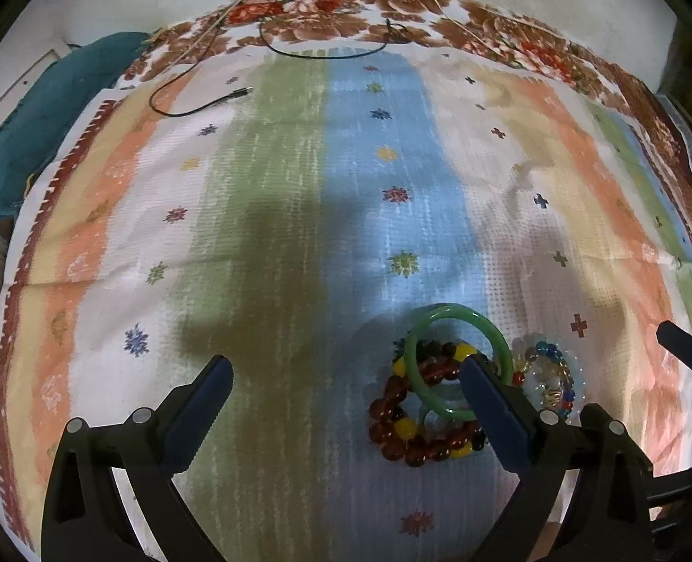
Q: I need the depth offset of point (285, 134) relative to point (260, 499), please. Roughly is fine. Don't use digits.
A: One hundred seventeen millimetres.
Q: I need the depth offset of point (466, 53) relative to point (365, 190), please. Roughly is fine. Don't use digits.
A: One hundred thirty-nine millimetres.
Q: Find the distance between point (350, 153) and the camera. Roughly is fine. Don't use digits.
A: Two hundred twenty-eight millimetres.
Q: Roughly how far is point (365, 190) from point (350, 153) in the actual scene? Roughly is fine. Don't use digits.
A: Forty-six millimetres.
